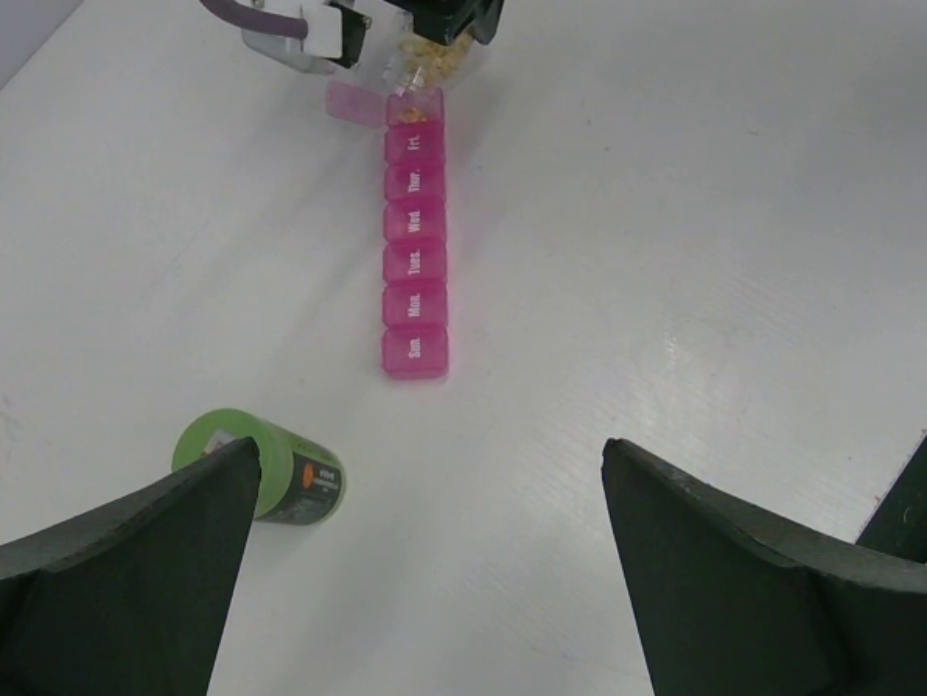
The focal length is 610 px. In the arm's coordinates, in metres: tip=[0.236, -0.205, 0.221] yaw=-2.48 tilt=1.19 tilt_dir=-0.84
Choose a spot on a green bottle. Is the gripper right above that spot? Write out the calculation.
Green bottle: at (302, 481)
Going straight down, the gripper lands at: (500, 521)
Error right in the picture ≈ -0.092 m
Error up in the picture ≈ 0.015 m
Picture right, in the arm's axes = (cos(yaw), sin(yaw)) = (cos(-2.48), sin(-2.48)) = (-0.789, -0.614)
Picture up, in the arm's axes = (-sin(yaw), cos(yaw)) = (0.614, -0.789)
Move = error right × picture right + error up × picture up = -0.092 × (-0.789, -0.614) + 0.015 × (0.614, -0.789) = (0.082, 0.045) m
New position = tip + move = (0.236, -0.205) + (0.082, 0.045) = (0.318, -0.160) m
Distance to move = √(0.082² + 0.045²) = 0.094 m
Lined up (within 0.02 m)? 0.094 ≥ 0.02, so no
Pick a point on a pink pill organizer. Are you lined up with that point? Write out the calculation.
Pink pill organizer: at (417, 341)
Going straight down, the gripper lands at: (500, 521)
Error right in the picture ≈ -0.043 m
Error up in the picture ≈ 0.102 m
Picture right, in the arm's axes = (cos(yaw), sin(yaw)) = (cos(-2.48), sin(-2.48)) = (-0.789, -0.614)
Picture up, in the arm's axes = (-sin(yaw), cos(yaw)) = (0.614, -0.789)
Move = error right × picture right + error up × picture up = -0.043 × (-0.789, -0.614) + 0.102 × (0.614, -0.789) = (0.097, -0.054) m
New position = tip + move = (0.236, -0.205) + (0.097, -0.054) = (0.333, -0.259) m
Distance to move = √(0.097² + (-0.054)²) = 0.111 m
Lined up (within 0.02 m)? 0.111 ≥ 0.02, so no
